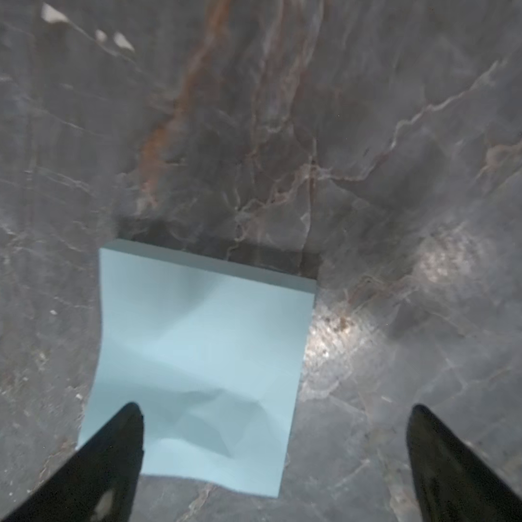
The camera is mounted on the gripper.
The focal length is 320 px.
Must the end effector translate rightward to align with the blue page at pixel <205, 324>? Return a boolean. false
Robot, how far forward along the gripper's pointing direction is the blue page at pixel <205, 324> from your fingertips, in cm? 3.5 cm
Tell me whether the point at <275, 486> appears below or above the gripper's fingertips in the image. below
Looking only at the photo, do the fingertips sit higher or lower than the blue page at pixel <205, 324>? lower
